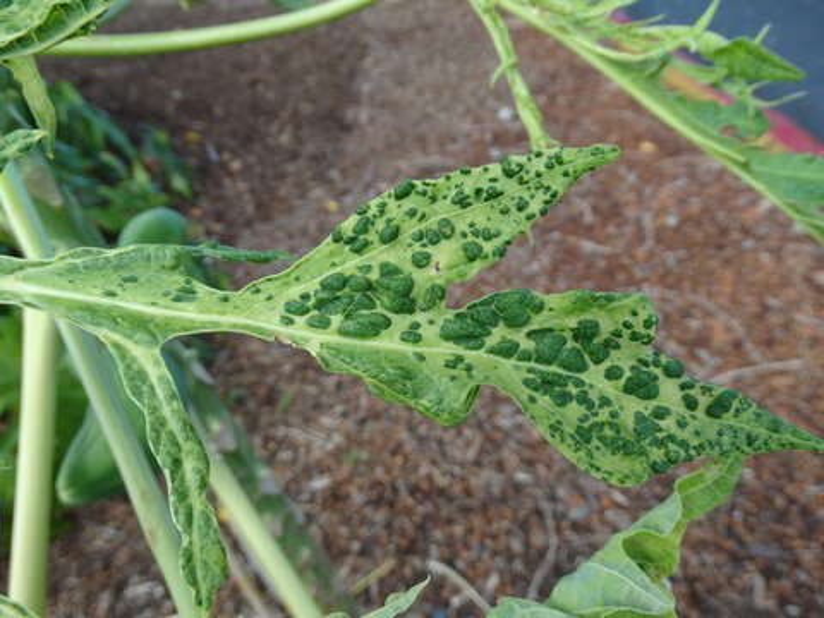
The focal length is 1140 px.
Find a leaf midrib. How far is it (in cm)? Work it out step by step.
Pixel: (302, 335)
Edge pixels: (0, 280), (797, 438)
Span in the image = sqrt((797 - 0)^2 + (438 - 280)^2) = 813 px
Actual span ≈ 19.0 cm
Distance from the camera = focal length * actual span / span in the image = 1140 * 19.0 / 813 = 26.6 cm
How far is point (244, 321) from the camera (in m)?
0.267
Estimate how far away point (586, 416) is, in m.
0.252
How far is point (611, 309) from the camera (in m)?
0.252
